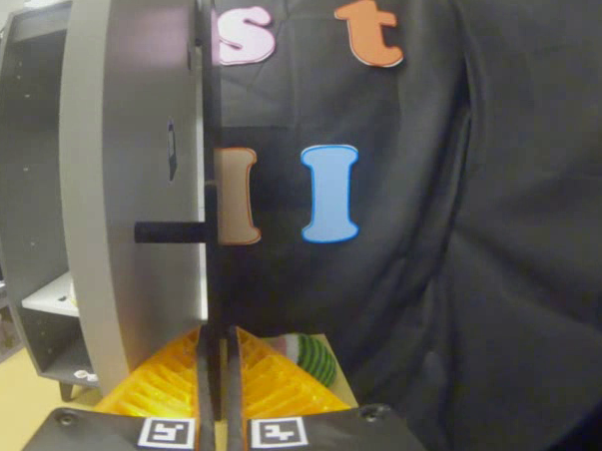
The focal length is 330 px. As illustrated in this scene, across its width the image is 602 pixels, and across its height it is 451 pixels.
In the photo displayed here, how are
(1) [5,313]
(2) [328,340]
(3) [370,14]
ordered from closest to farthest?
(1) [5,313]
(3) [370,14]
(2) [328,340]

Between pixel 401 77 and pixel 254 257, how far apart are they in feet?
2.555

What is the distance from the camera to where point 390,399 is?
1194 millimetres

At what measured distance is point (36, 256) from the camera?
48.2cm

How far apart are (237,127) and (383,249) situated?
603mm

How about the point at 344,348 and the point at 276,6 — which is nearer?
the point at 276,6

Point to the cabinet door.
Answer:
(130,158)

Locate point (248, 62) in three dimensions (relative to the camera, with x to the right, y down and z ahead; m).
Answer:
(-0.129, -0.534, 0.819)

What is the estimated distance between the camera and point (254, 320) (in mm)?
1051

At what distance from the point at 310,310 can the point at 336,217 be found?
0.368 m

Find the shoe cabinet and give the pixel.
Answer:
[29, 178]

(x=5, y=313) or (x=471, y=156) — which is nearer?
(x=5, y=313)

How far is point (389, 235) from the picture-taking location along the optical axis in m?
0.976

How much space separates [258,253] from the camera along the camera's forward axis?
984mm

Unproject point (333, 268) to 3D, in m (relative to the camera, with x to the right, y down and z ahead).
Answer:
(0.106, 0.154, 1.011)

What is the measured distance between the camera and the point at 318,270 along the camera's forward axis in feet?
3.318

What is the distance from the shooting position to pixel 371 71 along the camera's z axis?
85.0 centimetres

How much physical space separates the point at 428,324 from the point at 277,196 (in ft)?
2.502

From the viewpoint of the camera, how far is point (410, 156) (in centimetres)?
91.3
